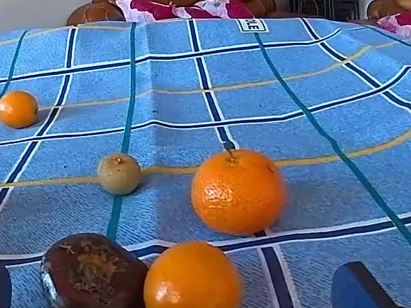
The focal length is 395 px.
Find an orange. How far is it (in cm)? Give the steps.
Pixel: (193, 290)
Edge pixels: (143, 285), (241, 297)
Apparent span = √((241 - 143)² + (297 - 285)²) = 99 px
Physical span ≈ 3.5 cm
Distance from the camera = focal length · physical span / apparent span = 395 · 3.5 / 99 = 14.0 cm
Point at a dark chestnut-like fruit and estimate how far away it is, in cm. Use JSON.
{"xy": [91, 282], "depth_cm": 13.5}
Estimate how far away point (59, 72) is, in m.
0.451
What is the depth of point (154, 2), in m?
2.595
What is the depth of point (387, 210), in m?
0.196
